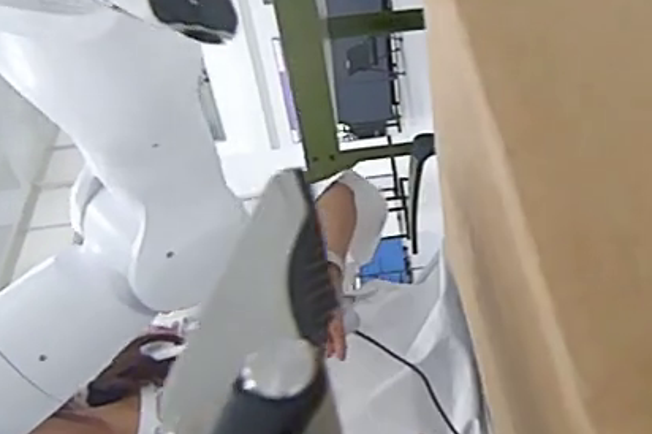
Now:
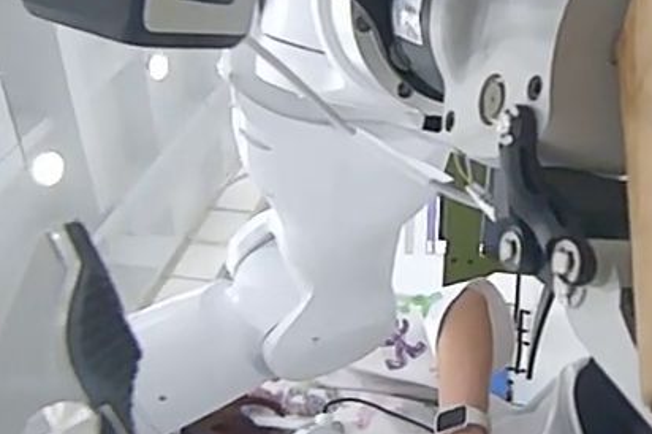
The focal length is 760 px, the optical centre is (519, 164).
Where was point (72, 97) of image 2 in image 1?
out of view
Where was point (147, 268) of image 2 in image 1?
[2, 227]
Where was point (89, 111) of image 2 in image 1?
out of view
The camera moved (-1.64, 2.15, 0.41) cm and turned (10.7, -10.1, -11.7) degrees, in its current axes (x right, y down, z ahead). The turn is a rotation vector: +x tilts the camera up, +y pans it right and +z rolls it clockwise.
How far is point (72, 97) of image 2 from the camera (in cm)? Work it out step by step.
Same point in image 1: out of view, so can't triangulate
Depth ≈ 493.7 cm
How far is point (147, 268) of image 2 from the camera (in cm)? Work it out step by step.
Same point in image 1: (2, 227)
Lens distortion: too large to triangulate
Depth ≈ 570.8 cm
